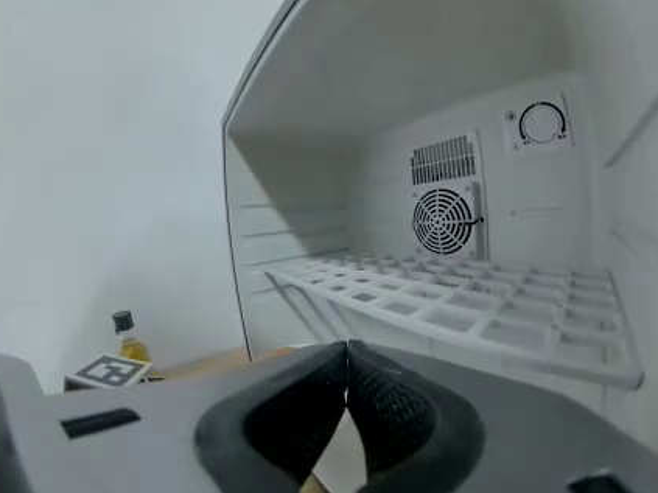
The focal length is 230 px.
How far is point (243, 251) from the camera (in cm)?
29.0
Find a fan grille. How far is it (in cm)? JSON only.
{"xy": [445, 223], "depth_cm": 25.8}
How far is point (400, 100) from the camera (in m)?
0.232
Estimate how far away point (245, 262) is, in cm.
29.0
